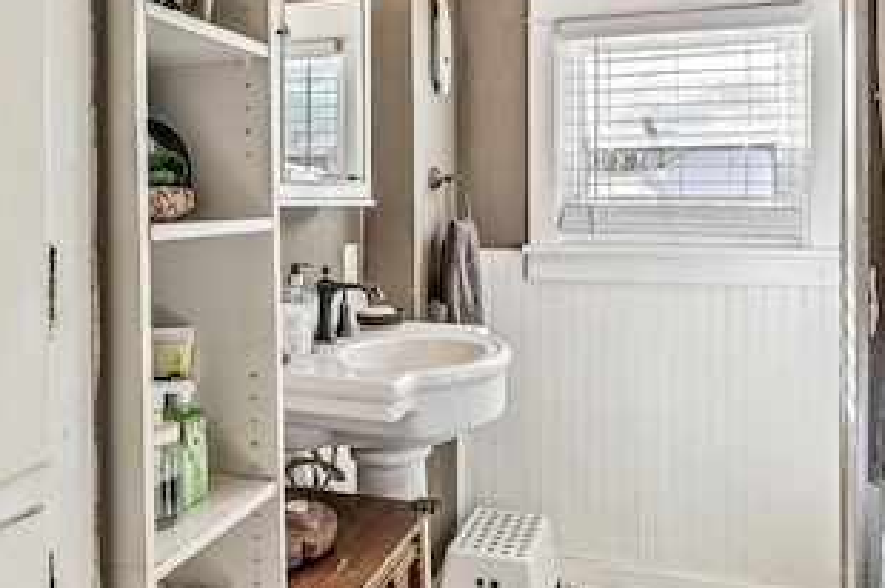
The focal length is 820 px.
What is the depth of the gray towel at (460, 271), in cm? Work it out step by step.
Opposite edges: (456, 216), (465, 325)
Real size ≈ 32.8 cm
Size in pixels = √((465 − 456)² + (325 − 216)²) = 109 px
Distance from the camera = focal length × real size ÷ size in pixels = 820 × 32.8 ÷ 109 = 246.8 cm
